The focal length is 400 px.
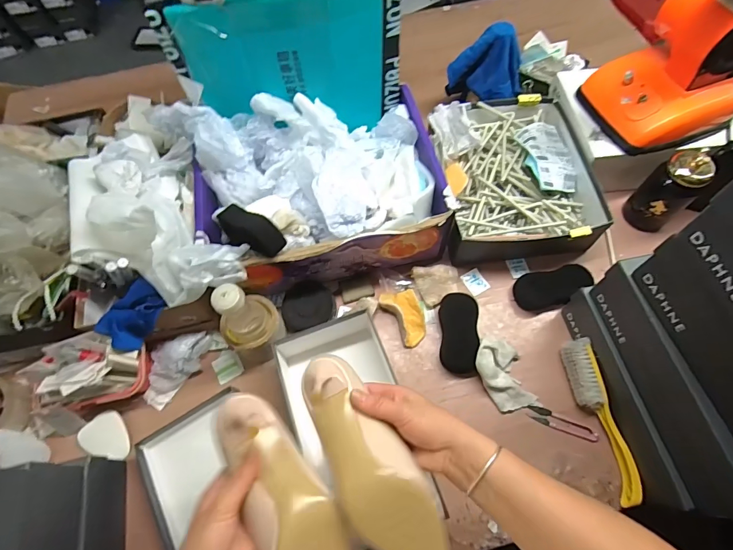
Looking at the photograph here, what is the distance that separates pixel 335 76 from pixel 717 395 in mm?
676

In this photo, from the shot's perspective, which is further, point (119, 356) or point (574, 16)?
point (574, 16)

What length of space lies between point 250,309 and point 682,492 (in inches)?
23.86

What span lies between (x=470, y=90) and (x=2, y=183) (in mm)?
832

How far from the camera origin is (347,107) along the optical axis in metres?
0.719

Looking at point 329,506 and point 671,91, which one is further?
point 671,91

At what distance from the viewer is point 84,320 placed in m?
0.619

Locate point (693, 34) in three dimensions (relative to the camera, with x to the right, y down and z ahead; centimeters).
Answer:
(49.0, -36.0, 59.2)

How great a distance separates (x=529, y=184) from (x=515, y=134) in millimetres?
109

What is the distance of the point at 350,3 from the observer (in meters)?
0.577

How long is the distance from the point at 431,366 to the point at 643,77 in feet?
1.955

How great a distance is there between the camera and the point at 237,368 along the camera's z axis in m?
0.667

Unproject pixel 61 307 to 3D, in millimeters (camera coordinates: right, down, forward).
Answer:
(-465, 49, 603)

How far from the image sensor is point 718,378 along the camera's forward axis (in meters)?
0.412

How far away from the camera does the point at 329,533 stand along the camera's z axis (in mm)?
355

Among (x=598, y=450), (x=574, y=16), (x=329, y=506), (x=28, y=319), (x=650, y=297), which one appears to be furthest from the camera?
(x=574, y=16)

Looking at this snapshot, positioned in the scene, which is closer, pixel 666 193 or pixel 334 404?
pixel 334 404

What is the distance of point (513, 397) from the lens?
0.612m

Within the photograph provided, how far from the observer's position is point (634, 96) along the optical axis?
658 millimetres

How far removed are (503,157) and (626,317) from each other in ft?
1.197

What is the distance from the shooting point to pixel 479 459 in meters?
0.369

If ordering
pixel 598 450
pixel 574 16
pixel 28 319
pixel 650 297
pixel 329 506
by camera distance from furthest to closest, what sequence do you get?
pixel 574 16 > pixel 28 319 > pixel 598 450 > pixel 650 297 > pixel 329 506

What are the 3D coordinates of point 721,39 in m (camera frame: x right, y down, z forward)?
(0.503, -0.333, 0.559)
